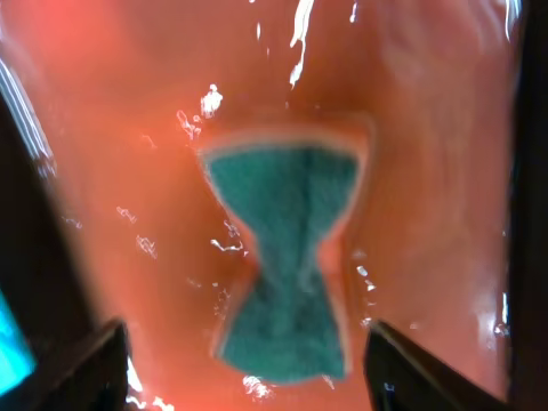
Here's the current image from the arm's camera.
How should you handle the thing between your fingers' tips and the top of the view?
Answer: Close your fingers gently around its narrow middle, as it looks soft and the surface around it is shiny and may be slippery.
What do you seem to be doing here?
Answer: Probably reaching to pick something up
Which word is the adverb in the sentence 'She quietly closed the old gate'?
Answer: Quietly
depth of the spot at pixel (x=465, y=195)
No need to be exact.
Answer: Roughly 14 cm.
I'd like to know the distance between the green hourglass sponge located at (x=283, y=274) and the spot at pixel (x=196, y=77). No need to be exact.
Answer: ~8 cm
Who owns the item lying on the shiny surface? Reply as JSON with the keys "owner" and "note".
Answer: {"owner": null, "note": "The photo can't show who owns it."}
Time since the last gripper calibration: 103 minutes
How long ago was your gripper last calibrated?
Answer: 103 minutes ago
